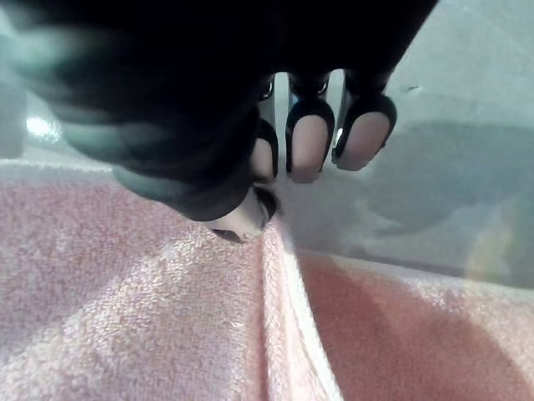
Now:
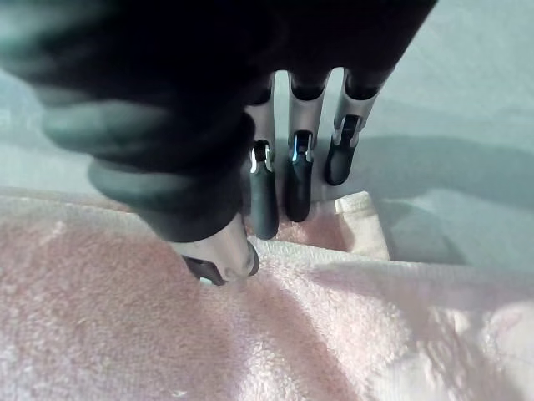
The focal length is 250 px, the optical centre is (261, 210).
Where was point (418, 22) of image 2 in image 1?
on the gripper
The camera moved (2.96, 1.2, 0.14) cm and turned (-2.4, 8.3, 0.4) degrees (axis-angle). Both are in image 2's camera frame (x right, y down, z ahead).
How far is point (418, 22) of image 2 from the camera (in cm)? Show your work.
Match in image 1: it moves with the camera, so can't triangulate
Depth by eye ≈ 6.2 cm
